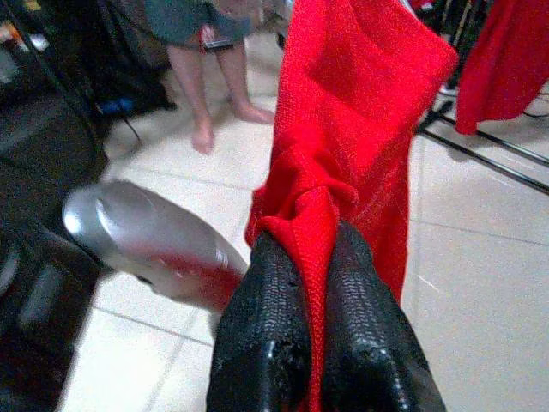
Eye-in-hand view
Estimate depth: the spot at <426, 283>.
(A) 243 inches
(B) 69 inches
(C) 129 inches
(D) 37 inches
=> (D)
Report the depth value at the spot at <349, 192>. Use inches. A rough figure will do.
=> 4 inches
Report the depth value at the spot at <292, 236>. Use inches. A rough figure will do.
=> 3 inches
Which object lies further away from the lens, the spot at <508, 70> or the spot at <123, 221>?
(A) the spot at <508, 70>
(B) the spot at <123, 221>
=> (A)
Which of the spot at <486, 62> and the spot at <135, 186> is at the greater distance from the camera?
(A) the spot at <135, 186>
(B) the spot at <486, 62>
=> (B)
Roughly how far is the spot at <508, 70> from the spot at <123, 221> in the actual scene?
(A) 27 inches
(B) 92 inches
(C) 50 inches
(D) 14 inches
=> (C)
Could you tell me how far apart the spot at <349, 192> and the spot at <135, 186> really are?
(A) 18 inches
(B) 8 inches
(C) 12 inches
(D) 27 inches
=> (C)
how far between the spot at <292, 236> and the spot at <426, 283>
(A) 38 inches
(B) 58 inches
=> (A)
